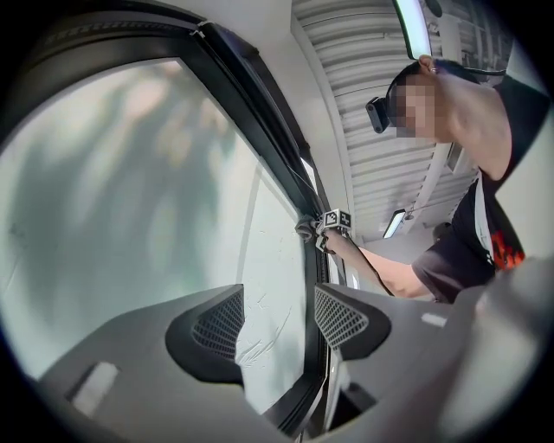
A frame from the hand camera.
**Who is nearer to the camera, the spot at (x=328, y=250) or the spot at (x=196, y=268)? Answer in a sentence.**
Between the spot at (x=328, y=250) and the spot at (x=196, y=268), the one closer to the camera is the spot at (x=196, y=268).

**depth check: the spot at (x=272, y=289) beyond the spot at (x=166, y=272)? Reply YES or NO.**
YES

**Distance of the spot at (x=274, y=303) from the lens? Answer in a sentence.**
The image puts the spot at (x=274, y=303) at a depth of 313 mm.

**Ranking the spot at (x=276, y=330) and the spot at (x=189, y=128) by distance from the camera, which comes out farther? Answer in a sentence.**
When the spot at (x=276, y=330) and the spot at (x=189, y=128) are compared by camera distance, the farther is the spot at (x=276, y=330).

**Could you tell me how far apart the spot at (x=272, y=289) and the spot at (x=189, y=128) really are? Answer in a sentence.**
Measured in 3D, the distance from the spot at (x=272, y=289) to the spot at (x=189, y=128) is 409 mm.

